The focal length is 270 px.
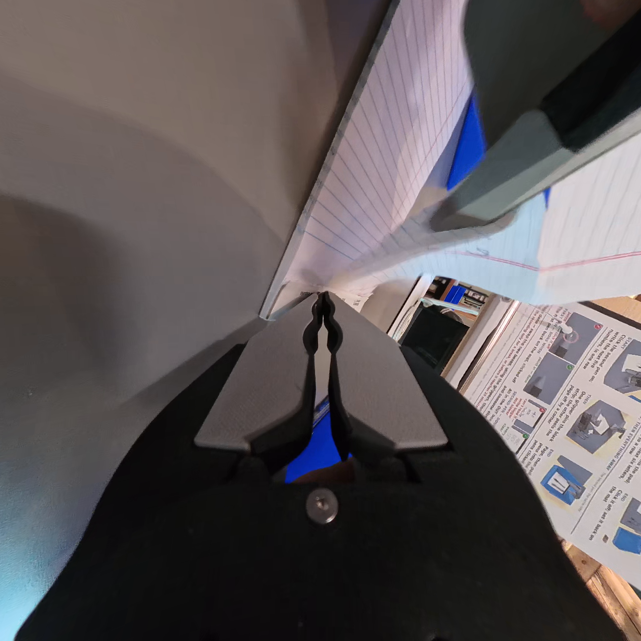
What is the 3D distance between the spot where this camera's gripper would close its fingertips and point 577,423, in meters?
0.425

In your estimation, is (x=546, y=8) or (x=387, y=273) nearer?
(x=546, y=8)

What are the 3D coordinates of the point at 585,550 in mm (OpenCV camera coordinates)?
(339, 293, 344)

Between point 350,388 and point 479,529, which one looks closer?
point 479,529

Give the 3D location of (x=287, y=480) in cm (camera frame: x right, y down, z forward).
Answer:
(-3.4, 16.6, 28.0)

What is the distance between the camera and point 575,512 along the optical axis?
35.0 centimetres

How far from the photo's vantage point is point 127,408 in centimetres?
8.8

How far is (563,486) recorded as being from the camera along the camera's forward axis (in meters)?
0.356

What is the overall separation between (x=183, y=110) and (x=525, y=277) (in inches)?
5.71

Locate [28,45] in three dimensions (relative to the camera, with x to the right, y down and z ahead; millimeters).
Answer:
(-44, -41, 40)

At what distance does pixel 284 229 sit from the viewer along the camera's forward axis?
0.108 meters

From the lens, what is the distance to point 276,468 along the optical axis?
0.073 meters

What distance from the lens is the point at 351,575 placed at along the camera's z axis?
4.2 centimetres

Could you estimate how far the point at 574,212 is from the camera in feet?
0.362

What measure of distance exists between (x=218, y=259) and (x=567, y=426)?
48.1cm

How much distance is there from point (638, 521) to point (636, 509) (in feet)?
0.047

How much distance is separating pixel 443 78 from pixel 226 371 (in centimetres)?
19.9

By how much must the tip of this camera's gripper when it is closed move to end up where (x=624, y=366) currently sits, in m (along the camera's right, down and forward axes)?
(0.394, 0.074, 0.196)

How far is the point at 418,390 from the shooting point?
0.256 ft

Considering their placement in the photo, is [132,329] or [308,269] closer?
[132,329]

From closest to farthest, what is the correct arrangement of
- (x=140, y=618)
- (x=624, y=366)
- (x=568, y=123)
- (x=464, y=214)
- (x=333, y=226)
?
1. (x=140, y=618)
2. (x=568, y=123)
3. (x=464, y=214)
4. (x=333, y=226)
5. (x=624, y=366)

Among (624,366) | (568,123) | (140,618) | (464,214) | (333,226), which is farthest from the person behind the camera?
(624,366)

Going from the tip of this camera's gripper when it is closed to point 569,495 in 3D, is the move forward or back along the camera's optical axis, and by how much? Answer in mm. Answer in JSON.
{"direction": "forward", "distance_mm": 201}

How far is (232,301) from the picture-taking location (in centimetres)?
10.4

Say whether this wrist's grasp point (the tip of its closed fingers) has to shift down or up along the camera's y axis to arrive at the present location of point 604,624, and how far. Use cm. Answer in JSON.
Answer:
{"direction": "down", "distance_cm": 6.0}

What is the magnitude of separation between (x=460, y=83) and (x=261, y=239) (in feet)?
0.632

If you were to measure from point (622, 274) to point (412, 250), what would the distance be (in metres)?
0.095
